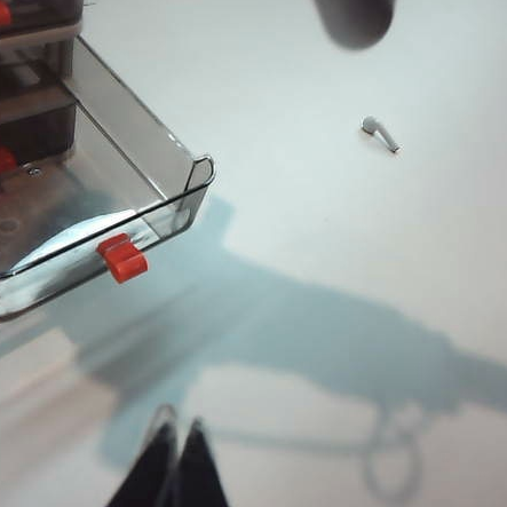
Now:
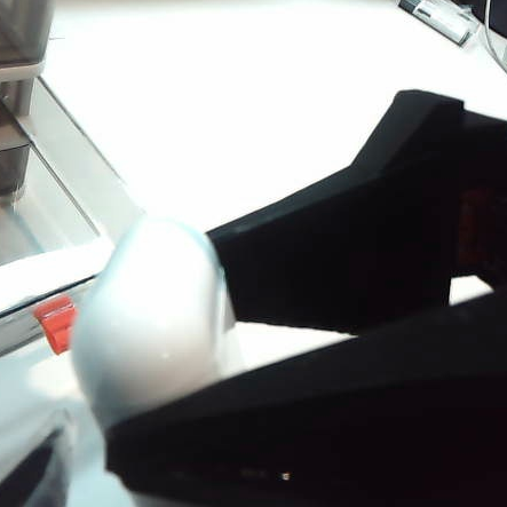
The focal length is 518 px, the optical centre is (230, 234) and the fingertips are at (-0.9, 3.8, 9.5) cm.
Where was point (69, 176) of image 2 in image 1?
[115, 130]
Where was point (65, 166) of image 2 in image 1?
[111, 121]
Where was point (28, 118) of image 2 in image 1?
[71, 78]
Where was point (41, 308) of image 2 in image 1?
[102, 243]
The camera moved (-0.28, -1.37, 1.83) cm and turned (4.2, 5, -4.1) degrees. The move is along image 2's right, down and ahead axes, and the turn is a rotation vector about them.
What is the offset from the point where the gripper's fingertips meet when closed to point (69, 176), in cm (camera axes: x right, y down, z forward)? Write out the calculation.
In image 1: (115, 130)
Lens distortion: small
Without the rotation = (115, 130) rotated by (-4.2, -5, 4.1) degrees = (75, 157)
Disparity in y = 157 - 176 = -19 px
Pixels from centre = 157 - 234 = -77 px
Depth = (focal length × move down - pixels from centre × move ahead) / disparity = (518 × (-1.37) - (-77) × 1.83) / (-19) = (-709.66 - (-140.91)) / (-19) = -568.75 / (-19) = 29.9 cm
Right of the camera = (x - centre x) × depth / focal length = (69 - 230) × 29.9 / 518 = -9.3 cm
Down from the camera = (y - centre y) × depth / focal length = (176 - 234) × 29.9 / 518 = -3.3 cm
Offset = (right, down, depth) - fingertips = (-9.3, -3.3, 29.9) - (-0.9, 3.8, 9.5) = (-8.4, -7.1, 20.4) cm
Would the fingertips close on that exact spot? no
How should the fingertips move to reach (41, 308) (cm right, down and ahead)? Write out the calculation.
In image 1: (102, 243)
Lens distortion: small
Without the rotation = (102, 243) rotated by (-4.2, -5, 4.1) degrees = (51, 271)
Disparity in y = 271 - 308 = -37 px
Pixels from centre = 271 - 234 = 37 px
Depth = (focal length × move down - pixels from centre × move ahead) / disparity = (518 × (-1.37) - 37 × 1.83) / (-37) = (-709.66 - 67.71) / (-37) = -777.37 / (-37) = 21.0 cm
Right of the camera = (x - centre x) × depth / focal length = (41 - 230) × 21.0 / 518 = -7.7 cm
Down from the camera = (y - centre y) × depth / focal length = (308 - 234) × 21.0 / 518 = 3.0 cm
Offset = (right, down, depth) - fingertips = (-7.7, 3.0, 21.0) - (-0.9, 3.8, 9.5) = (-6.8, -0.8, 11.5) cm
Would the fingertips close on that exact spot? no
